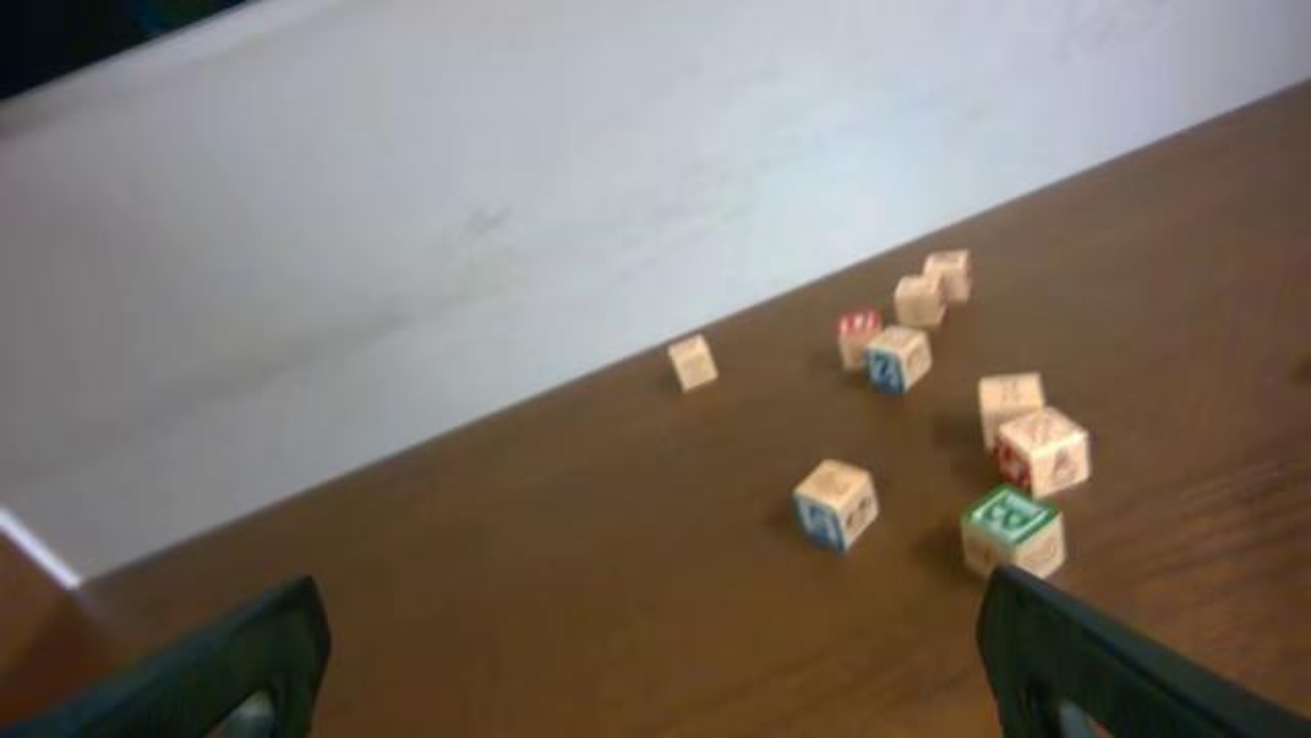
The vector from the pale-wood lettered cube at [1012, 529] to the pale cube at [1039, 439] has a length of 2.5 in.
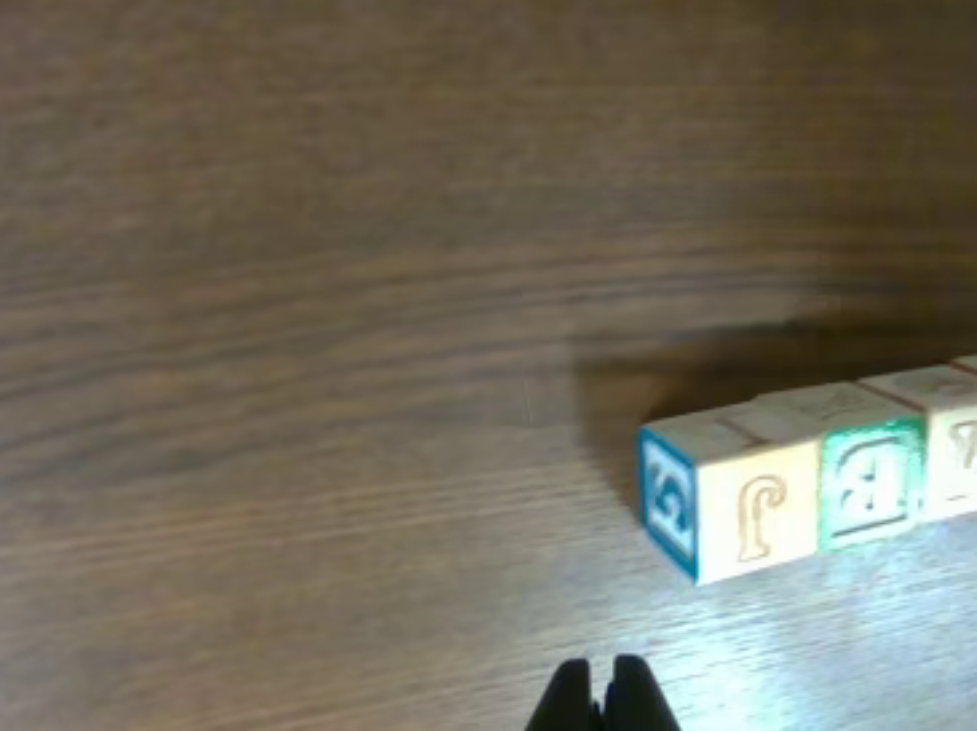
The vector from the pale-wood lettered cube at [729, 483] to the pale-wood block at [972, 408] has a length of 2.6 in.
